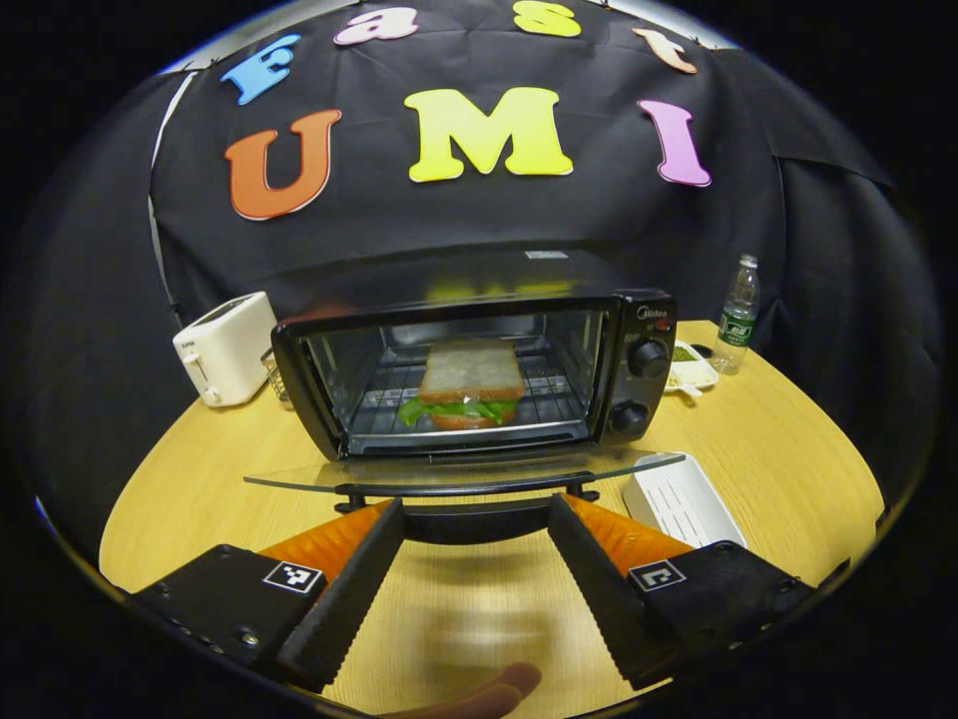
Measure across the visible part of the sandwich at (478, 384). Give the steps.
Physical size: about 9.7 cm
Edges: (420, 384), (524, 384)
Apparent size = 524 - 420 = 104 px
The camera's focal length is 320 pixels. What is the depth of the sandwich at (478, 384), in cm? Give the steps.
Distance = focal length * physical size / apparent size = 320 * 9.7 / 104 = 29.8 cm
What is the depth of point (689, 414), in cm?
34.2
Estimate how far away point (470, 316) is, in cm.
21.7
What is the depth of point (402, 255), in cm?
59.4
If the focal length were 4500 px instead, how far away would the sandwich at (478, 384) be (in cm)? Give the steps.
Distance = focal length * physical size / apparent size = 4500 * 9.7 / 104 = 419.7 cm
